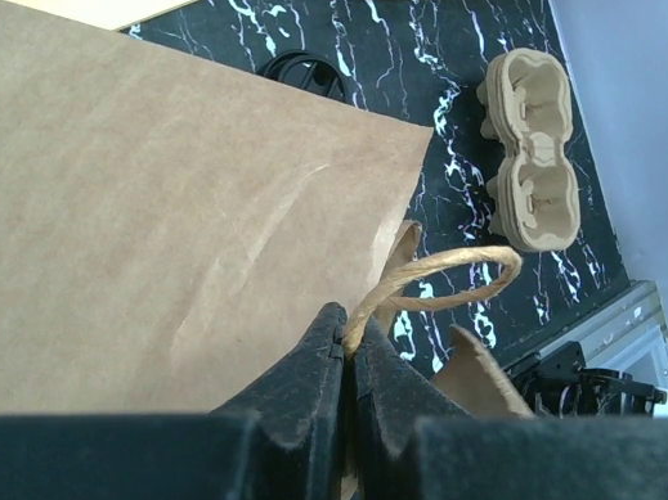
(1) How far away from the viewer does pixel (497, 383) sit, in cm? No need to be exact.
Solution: Approximately 20 cm
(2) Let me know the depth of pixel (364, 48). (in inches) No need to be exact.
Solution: Approximately 22 in
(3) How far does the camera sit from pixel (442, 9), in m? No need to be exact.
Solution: Approximately 0.61 m
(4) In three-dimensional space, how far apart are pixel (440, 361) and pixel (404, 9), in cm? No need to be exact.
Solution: Approximately 37 cm
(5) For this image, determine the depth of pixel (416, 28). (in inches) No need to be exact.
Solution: Approximately 23 in
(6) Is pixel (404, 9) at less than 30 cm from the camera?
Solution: Nope
